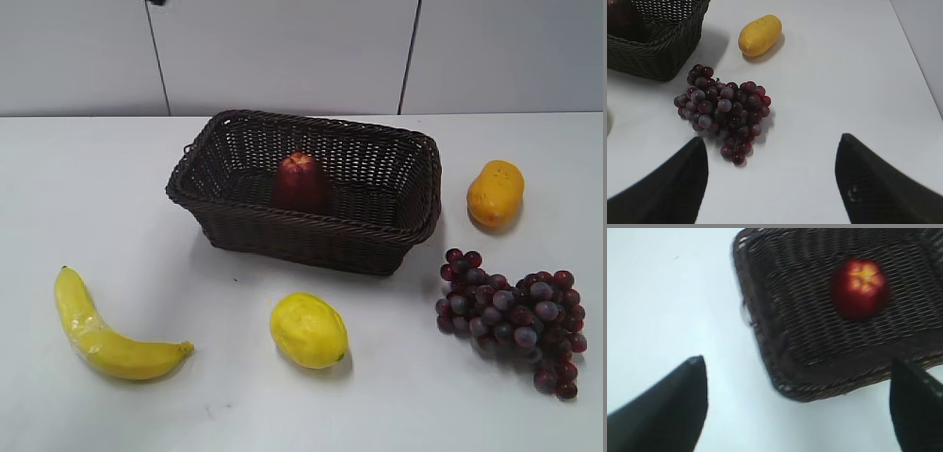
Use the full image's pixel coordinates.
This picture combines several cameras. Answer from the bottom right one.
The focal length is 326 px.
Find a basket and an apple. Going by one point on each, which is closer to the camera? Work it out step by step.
Basket: at (777, 363), depth ≈ 32.3 cm
Apple: at (860, 288), depth ≈ 39.9 cm
Depths: 32.3 < 39.9
Answer: basket
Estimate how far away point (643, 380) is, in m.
0.416
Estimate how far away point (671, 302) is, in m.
0.444
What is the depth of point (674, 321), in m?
0.438
